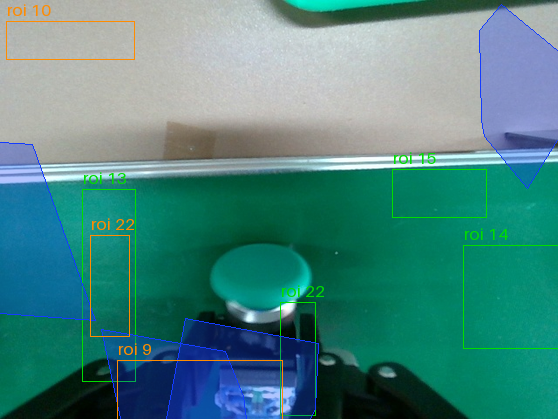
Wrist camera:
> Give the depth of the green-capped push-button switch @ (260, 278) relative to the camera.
Approximately 136 mm.
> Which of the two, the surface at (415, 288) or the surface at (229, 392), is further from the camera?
The surface at (415, 288).
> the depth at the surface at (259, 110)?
Approximately 194 mm.
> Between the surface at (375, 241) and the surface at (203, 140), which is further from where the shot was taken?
The surface at (203, 140).
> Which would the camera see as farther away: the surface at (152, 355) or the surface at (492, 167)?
The surface at (152, 355).
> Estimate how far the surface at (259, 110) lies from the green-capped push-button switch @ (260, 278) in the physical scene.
Approximately 103 mm.
